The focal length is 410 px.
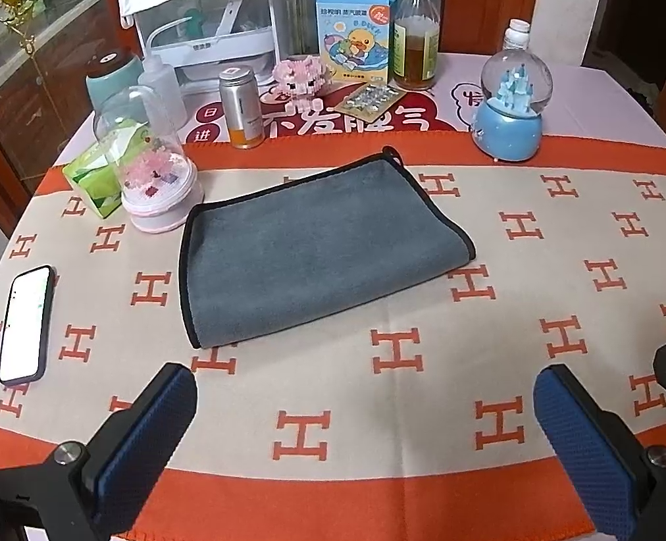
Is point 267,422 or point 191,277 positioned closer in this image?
point 267,422

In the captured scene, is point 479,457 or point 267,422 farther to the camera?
point 267,422

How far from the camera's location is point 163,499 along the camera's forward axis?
296 millimetres

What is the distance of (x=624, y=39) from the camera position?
86.31 inches

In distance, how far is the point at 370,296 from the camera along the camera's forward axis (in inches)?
15.44

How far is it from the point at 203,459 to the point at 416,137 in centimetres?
49.1

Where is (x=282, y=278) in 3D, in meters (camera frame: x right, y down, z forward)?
(-0.051, 0.008, 0.407)

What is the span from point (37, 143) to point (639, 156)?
4.992 feet

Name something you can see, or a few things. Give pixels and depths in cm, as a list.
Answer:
- blue snow globe (511, 107): 46.7 cm
- grey towel (320, 244): 43.5 cm
- duck carton (354, 34): 58.6 cm
- orange-and-beige tablecloth (495, 334): 37.2 cm
- phone (28, 324): 39.3 cm

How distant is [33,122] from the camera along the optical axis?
90.9 centimetres

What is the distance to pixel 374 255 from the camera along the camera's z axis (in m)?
0.412

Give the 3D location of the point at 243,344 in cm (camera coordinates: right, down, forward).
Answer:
(-8.7, 7.2, 38.3)

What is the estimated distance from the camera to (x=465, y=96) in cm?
62.6

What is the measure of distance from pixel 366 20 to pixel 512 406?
1.917 ft

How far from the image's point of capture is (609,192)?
1.559 feet

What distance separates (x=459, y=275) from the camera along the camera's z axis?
414 millimetres

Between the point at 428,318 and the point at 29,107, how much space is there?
1.216m

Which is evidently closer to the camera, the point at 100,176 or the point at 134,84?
the point at 100,176
